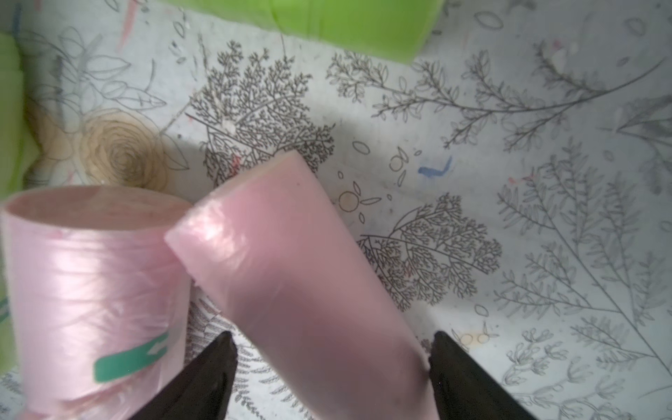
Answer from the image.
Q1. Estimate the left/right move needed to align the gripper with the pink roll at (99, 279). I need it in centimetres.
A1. 7.0 cm left to line up with the pink roll at (99, 279).

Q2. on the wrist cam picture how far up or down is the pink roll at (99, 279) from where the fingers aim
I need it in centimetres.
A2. The pink roll at (99, 279) is 3.9 cm up.

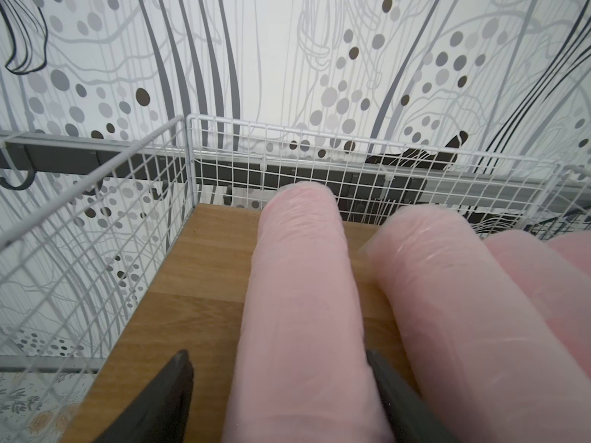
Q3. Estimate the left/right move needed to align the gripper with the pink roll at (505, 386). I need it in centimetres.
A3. 7.0 cm right to line up with the pink roll at (505, 386).

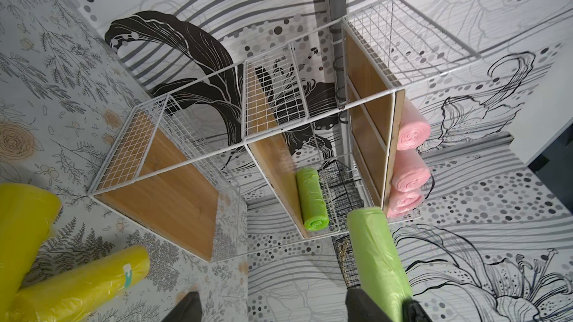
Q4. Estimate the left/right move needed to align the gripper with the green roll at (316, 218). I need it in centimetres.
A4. 8.7 cm right to line up with the green roll at (316, 218).

